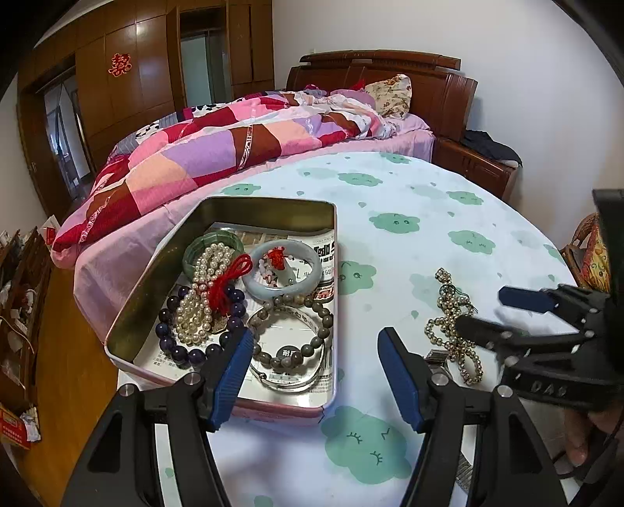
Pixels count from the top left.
Out of pixel (378, 117) and pixel (392, 69), which is closer in? Answer: pixel (378, 117)
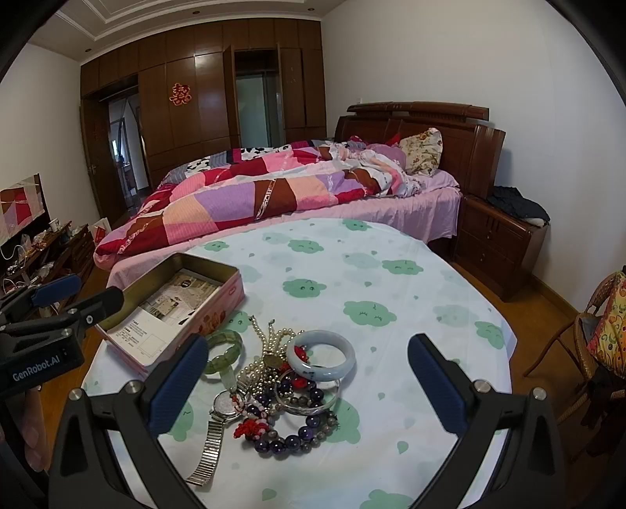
Out of pixel (393, 320) and pixel (442, 342), which is closer in? Answer: pixel (442, 342)
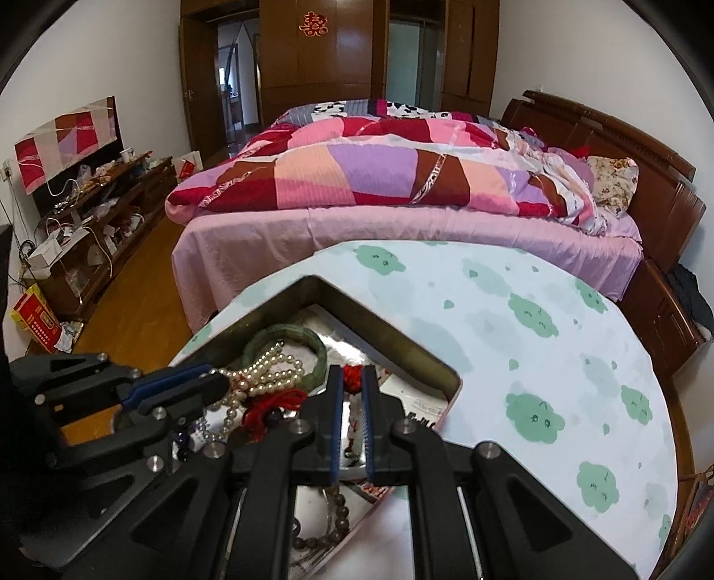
Out of pixel (372, 288) and pixel (185, 134), which is closer in? Answer: pixel (372, 288)
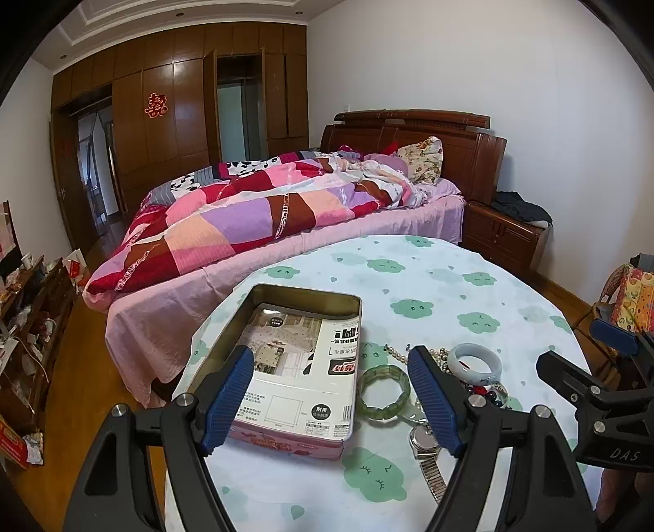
Out of pixel (187, 259) and pixel (218, 441), which is closer in? Answer: pixel (218, 441)
